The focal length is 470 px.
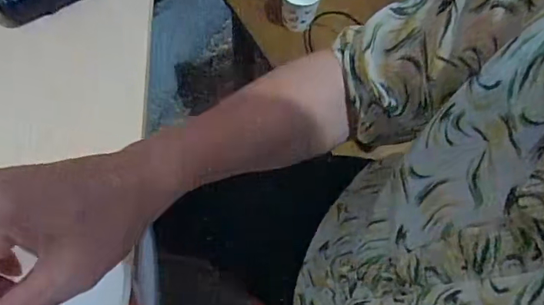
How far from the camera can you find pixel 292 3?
770 mm

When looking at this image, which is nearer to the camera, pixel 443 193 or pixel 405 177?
pixel 443 193

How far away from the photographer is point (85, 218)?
0.230 m

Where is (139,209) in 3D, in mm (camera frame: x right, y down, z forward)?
(-71, 31, 247)

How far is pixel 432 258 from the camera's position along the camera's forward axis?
299 millimetres

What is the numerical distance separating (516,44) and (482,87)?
31 millimetres

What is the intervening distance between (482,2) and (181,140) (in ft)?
0.670

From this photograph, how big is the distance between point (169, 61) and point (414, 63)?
109.7 cm

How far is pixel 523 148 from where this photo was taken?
0.850 feet

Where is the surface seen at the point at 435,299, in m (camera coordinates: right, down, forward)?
(0.103, 0.093, 0.289)

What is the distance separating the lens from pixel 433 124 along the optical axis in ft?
1.032

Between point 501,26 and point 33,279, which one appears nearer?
point 33,279

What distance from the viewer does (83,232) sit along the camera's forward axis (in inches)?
9.06

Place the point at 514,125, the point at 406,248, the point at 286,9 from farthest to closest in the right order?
the point at 286,9
the point at 406,248
the point at 514,125

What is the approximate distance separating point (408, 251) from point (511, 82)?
0.126 m

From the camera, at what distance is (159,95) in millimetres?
1304

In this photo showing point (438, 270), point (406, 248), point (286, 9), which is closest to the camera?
point (438, 270)

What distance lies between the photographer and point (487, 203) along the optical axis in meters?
0.275

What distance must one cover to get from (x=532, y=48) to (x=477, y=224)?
4.02 inches

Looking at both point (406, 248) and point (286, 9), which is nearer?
point (406, 248)

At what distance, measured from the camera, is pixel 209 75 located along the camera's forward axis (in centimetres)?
130.4

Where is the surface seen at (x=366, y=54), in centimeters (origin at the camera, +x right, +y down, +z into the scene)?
(7.1, -7.2, 35.7)

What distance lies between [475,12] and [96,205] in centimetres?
25.3
